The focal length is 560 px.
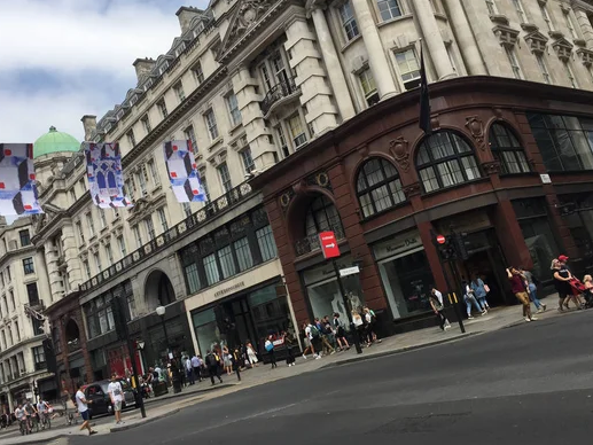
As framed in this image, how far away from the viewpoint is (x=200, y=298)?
1442 inches

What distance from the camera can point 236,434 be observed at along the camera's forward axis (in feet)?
34.9

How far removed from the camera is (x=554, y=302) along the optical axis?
21370 mm

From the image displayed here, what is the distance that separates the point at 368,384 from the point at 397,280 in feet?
42.7

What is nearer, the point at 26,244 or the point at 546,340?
the point at 546,340

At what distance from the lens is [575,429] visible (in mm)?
6049

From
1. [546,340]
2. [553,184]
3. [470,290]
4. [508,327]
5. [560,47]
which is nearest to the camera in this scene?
[546,340]

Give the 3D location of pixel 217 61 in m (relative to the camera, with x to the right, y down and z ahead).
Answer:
(-4.77, -9.70, 33.33)

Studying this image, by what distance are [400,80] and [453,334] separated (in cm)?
1226

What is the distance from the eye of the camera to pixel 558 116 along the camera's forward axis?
98.7 feet

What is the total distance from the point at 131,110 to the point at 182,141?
18.1 metres

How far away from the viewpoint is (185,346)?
38.2 m

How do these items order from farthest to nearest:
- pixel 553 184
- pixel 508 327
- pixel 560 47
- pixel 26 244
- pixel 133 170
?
pixel 26 244
pixel 133 170
pixel 560 47
pixel 553 184
pixel 508 327

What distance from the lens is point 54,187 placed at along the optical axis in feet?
180

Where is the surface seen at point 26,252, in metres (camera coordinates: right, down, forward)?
(-34.46, 3.88, 70.59)

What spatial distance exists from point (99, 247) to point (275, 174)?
1007 inches

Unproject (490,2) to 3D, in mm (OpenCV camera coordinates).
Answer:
(10406, -11808, 30120)

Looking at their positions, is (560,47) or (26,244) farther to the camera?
(26,244)

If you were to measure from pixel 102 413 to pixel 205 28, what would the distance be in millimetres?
23061

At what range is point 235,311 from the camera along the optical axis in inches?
1366

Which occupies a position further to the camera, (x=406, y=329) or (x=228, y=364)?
(x=228, y=364)

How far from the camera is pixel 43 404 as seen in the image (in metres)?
33.4

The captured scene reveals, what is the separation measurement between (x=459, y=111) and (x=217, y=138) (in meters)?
16.0
